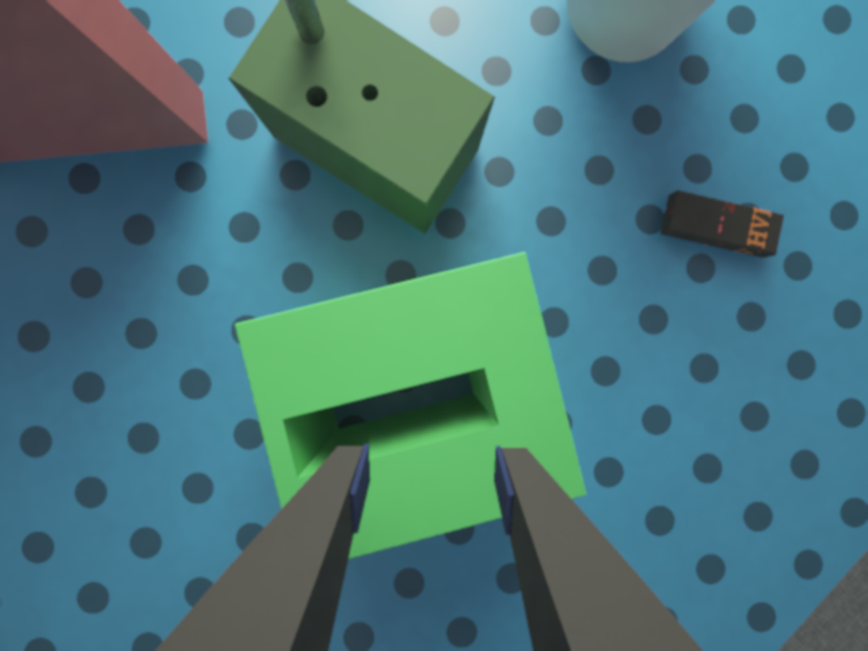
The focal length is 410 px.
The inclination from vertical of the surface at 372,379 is 90°.
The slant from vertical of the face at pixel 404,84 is 90°.
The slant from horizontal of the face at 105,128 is 90°.
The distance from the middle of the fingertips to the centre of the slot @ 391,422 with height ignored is 12 mm.
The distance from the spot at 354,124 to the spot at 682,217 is 147 mm.
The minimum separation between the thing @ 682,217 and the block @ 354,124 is 91 mm.
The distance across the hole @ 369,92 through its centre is 6 mm.
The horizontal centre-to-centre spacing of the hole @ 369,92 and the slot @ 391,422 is 112 mm.
